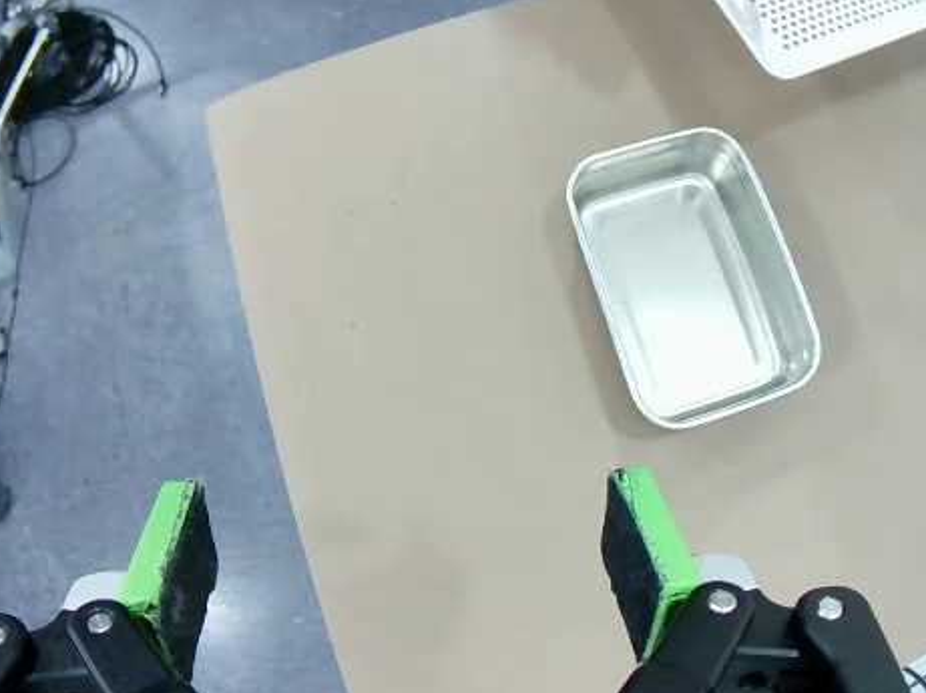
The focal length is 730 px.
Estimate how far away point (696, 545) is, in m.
0.449
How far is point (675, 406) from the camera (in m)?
0.471
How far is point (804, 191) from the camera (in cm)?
50.1
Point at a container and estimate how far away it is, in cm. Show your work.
Pixel: (702, 296)
Edges: (648, 141), (740, 409)
Span in pixels = sqrt((740 - 648)**2 + (409 - 141)**2) = 283 px
Actual span ~ 19.2 cm
Distance from the camera = focal length * actual span / span in pixels = 730 * 19.2 / 283 = 49.5 cm
